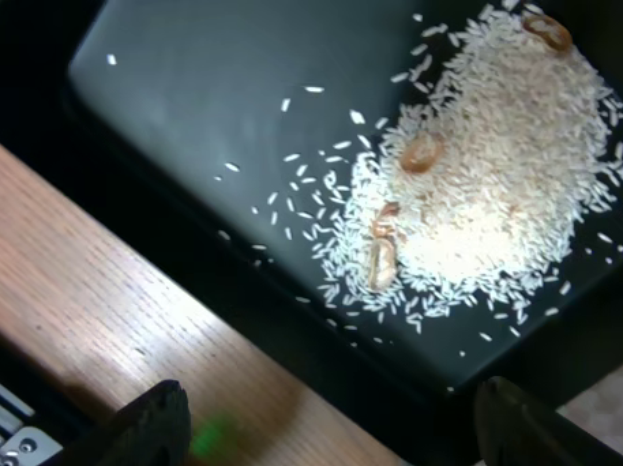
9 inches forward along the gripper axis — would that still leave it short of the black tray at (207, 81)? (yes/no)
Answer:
No
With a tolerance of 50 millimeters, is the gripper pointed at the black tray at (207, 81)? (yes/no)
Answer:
No
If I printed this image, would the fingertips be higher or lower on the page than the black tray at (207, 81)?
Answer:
Lower
